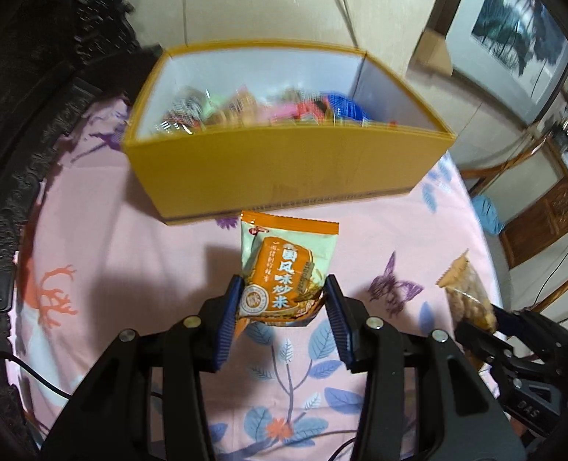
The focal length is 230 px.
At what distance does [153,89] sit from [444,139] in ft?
1.019

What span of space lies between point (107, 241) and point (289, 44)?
36.3cm

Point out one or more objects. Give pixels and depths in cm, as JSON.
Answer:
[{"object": "pink-clothed desk", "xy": [154, 264], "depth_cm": 20.3}, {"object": "yellow box", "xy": [283, 165], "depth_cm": 18.0}, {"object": "orange rice snack packet", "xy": [283, 268], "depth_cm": 10.9}]

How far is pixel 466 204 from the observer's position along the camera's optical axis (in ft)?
1.007

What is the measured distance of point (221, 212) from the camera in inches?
8.90

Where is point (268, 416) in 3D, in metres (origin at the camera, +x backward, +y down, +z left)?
(-0.154, 0.169, 0.013)

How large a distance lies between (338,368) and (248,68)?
40.5 cm

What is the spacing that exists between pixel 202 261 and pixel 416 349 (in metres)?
0.198

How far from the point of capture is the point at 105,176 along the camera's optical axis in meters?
0.240

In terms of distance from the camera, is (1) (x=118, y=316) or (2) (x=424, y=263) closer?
(1) (x=118, y=316)

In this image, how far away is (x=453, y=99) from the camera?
413 mm

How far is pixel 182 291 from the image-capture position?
19.7 centimetres

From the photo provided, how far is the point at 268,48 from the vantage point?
0.253 m

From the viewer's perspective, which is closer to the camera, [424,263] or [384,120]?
[424,263]

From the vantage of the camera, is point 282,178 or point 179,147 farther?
point 282,178

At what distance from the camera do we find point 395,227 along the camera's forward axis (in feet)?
0.862

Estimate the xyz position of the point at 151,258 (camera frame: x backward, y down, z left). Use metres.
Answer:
(-0.205, 0.030, 0.138)

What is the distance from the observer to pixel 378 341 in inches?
2.54
